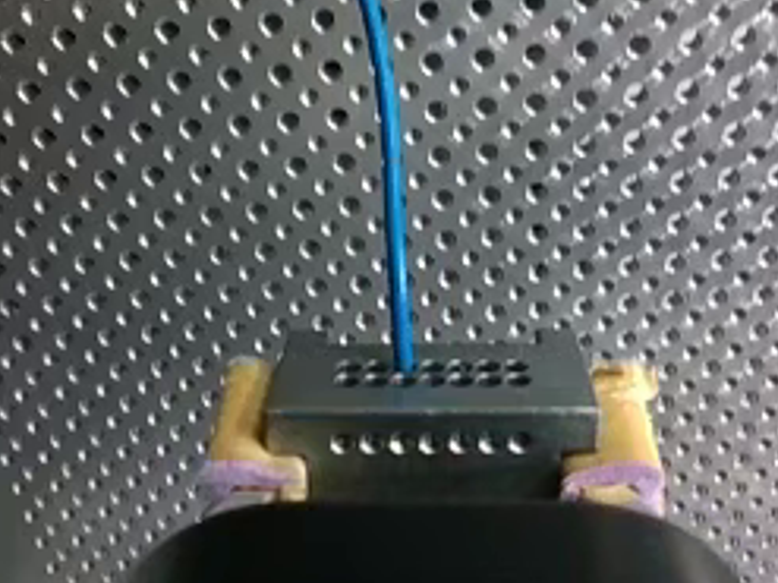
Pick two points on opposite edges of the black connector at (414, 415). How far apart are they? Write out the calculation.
Actual span: about 3.9 cm
Opposite edges: (266, 415), (593, 415)
Span in the image = 593 - 266 = 327 px
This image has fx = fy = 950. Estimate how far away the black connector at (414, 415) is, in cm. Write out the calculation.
Depth = focal length * actual span / span in the image = 950 * 3.9 / 327 = 11.3 cm
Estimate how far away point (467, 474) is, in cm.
11.7
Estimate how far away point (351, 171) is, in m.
0.40
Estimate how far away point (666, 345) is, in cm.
44.3
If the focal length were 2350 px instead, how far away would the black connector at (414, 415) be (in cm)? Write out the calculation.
Depth = focal length * actual span / span in the image = 2350 * 3.9 / 327 = 28.0 cm
